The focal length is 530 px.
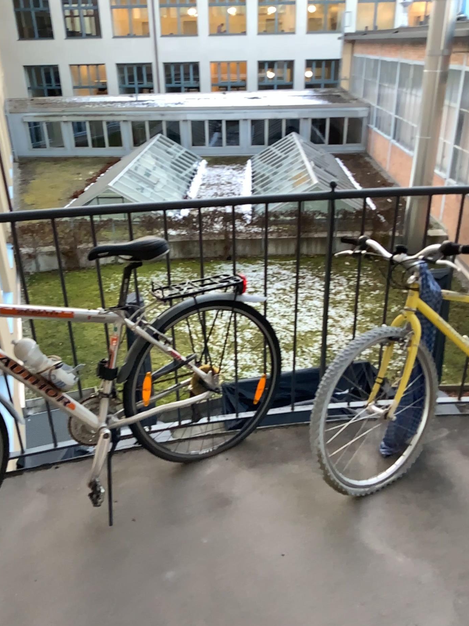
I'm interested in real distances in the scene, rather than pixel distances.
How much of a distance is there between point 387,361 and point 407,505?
52cm

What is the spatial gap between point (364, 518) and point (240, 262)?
3.39ft

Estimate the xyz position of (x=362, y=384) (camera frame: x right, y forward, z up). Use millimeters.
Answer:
(461, 1935, -256)

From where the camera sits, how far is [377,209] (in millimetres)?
2075

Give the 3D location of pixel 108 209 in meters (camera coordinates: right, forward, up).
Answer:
(-0.43, 1.84, 0.36)

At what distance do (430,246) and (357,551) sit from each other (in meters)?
1.04

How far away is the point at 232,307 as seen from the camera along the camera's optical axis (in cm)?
206

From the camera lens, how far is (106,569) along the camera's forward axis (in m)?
1.72

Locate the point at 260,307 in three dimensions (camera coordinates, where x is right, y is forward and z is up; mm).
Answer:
(105, 2125, 20)

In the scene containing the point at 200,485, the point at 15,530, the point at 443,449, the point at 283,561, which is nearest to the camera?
the point at 283,561

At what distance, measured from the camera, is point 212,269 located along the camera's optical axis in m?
2.08

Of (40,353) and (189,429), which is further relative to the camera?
(189,429)

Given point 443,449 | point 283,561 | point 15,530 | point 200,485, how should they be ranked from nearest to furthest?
point 283,561, point 15,530, point 200,485, point 443,449

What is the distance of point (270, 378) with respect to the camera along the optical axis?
2.26 metres

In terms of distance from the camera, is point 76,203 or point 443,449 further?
point 443,449

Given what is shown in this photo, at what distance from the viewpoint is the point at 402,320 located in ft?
6.72

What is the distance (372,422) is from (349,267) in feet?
2.11

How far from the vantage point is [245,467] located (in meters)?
2.13

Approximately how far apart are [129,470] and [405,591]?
108cm

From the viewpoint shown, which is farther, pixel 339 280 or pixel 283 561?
pixel 339 280

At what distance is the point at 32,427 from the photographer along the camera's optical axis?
213cm

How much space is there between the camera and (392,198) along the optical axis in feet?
6.70

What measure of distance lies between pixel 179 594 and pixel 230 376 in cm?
83
